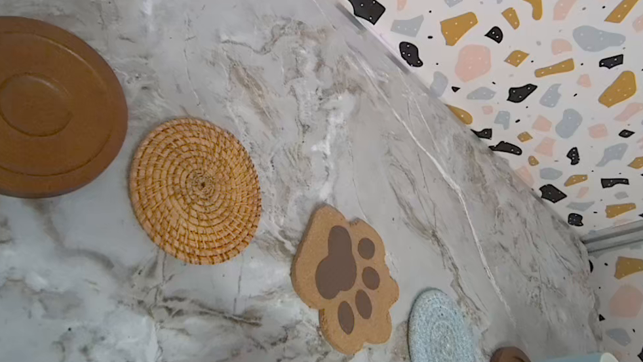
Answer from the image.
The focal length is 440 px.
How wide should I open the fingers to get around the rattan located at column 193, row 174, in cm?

The rattan located at column 193, row 174 is approximately 10.1 cm in width.

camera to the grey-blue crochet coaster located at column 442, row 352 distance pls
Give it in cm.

From where the picture was taken, the grey-blue crochet coaster located at column 442, row 352 is about 45.0 cm away.

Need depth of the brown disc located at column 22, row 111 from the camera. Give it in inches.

The camera sees the brown disc located at column 22, row 111 at a depth of 10.5 in.

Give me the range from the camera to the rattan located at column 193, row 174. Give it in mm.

From the lens, the rattan located at column 193, row 174 is about 332 mm away.

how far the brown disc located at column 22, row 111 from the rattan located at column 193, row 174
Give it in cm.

The 3D distance between the brown disc located at column 22, row 111 and the rattan located at column 193, row 174 comes to 11.3 cm.

